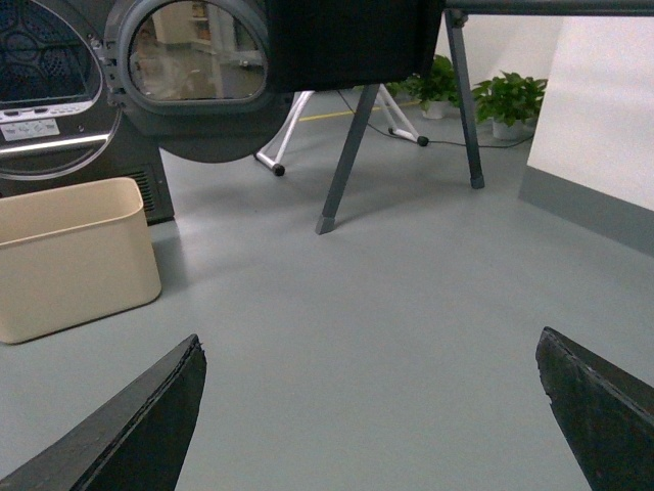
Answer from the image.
measured depth of pixel (199, 388): 3.8 inches
estimated depth of pixel (166, 278): 42.6 inches
pixel (454, 27) camera range: 52.1 inches
pixel (569, 405) distance from lens: 3.4 inches
